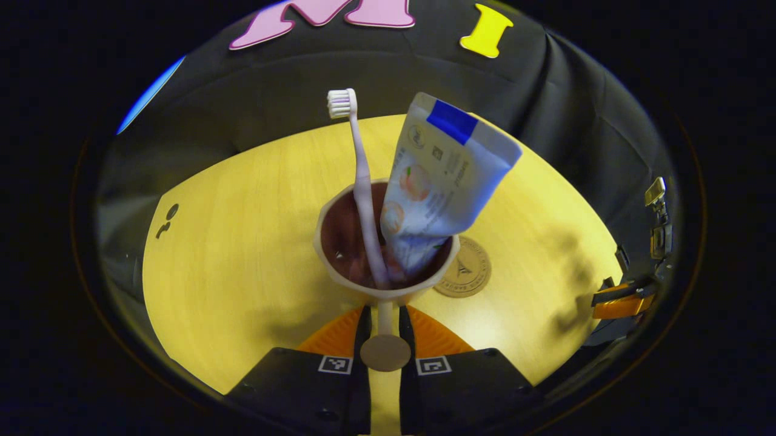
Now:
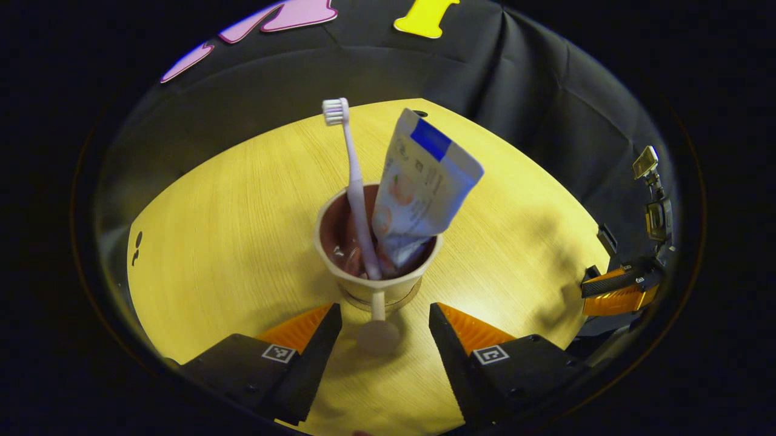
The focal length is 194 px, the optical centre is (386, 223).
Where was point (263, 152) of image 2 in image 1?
[334, 142]
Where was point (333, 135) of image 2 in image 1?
hidden
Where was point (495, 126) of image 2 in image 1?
[536, 146]
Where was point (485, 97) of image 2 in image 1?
[529, 118]
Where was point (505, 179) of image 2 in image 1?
[539, 195]
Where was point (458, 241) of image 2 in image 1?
[510, 243]
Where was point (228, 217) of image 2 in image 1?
[302, 198]
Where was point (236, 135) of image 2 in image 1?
[301, 120]
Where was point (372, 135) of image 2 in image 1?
hidden
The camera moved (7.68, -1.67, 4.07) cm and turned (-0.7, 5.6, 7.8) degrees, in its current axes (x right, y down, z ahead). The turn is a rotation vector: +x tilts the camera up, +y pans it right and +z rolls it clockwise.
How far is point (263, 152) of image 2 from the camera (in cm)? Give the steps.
Same point in image 1: (334, 142)
Lens distortion: too large to triangulate
Depth by eye ≈ 30.5 cm
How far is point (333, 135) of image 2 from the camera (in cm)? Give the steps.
Same point in image 1: hidden, so can't triangulate
Depth by eye ≈ 33.7 cm
